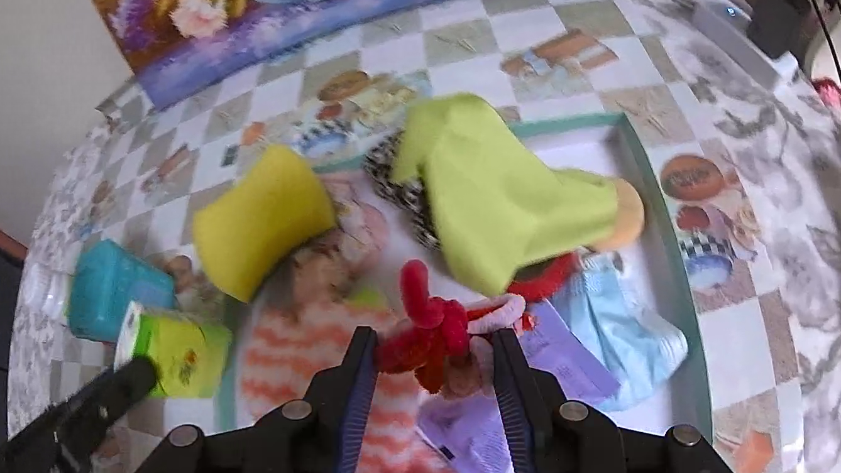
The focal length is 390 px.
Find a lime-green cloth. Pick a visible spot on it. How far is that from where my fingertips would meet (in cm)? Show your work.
Where the fingertips would meet: pixel (432, 342), depth ≈ 12.9 cm
Lime-green cloth: pixel (505, 211), depth ≈ 20.6 cm
Ahead = object depth - fingertip depth = 20.6 - 12.9 = 7.7 cm
Right of the fingertips ≈ 4.0 cm
Down from the fingertips ≈ -5.0 cm
Distance = √(ahead² + right² + down²) = √(7.7² + 4.0² + (-5.0)²) = 10.0 cm
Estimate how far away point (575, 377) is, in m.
0.173
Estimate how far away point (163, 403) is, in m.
0.259
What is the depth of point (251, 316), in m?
0.264
